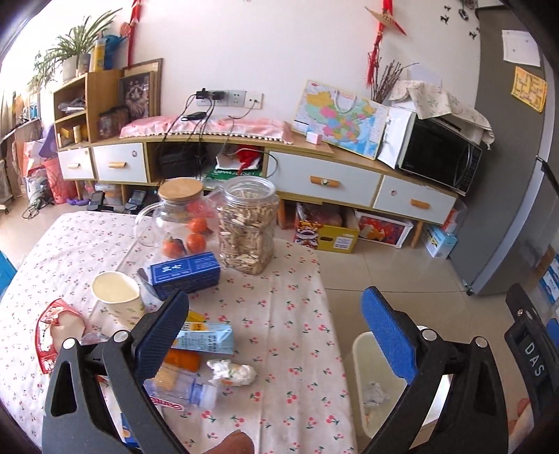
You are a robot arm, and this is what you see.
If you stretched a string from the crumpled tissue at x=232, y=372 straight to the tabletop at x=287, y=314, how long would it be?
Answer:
about 13.3 cm
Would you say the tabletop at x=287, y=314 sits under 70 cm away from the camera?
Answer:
yes
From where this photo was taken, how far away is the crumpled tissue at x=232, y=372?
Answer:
about 21.8 cm
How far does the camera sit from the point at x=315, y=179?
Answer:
about 84.0 cm
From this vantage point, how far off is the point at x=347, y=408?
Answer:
about 20.6 cm
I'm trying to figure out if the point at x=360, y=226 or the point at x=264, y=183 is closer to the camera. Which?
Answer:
the point at x=264, y=183
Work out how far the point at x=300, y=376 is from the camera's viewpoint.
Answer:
about 24.4 cm
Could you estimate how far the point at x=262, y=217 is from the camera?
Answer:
about 33.3 cm
